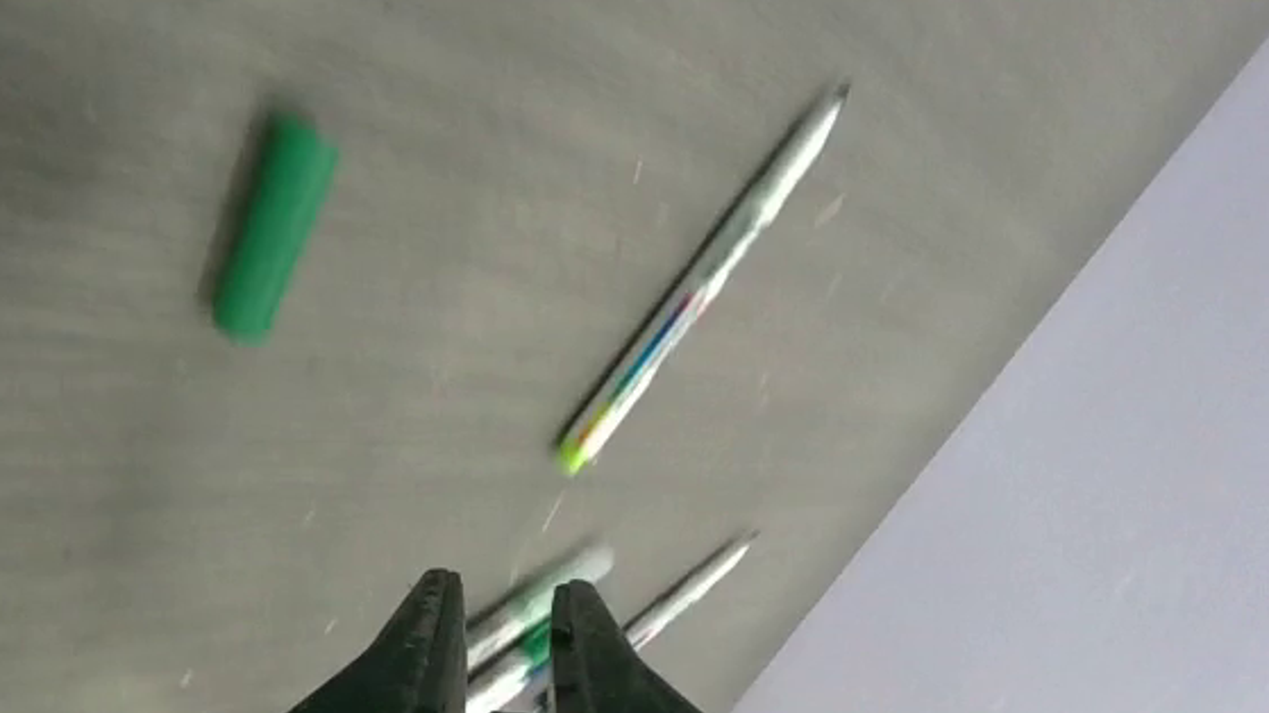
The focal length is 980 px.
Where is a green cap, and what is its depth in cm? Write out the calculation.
Pixel: (298, 155)
Edge pixels: (242, 340), (308, 123)
Size in the image = sqrt((308 - 242)^2 + (340 - 123)^2) = 227 px
Real size: about 4.2 cm
Distance = focal length * real size / size in the image = 980 * 4.2 / 227 = 18.1 cm
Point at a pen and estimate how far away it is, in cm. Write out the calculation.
Pixel: (759, 203)
Edge pixels: (562, 465), (848, 87)
Size in the image = sqrt((848 - 562)^2 + (465 - 87)^2) = 474 px
Real size: about 13.8 cm
Distance = focal length * real size / size in the image = 980 * 13.8 / 474 = 28.5 cm
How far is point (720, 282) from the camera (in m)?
0.288
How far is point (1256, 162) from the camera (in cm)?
52.6
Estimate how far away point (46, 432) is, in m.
0.182
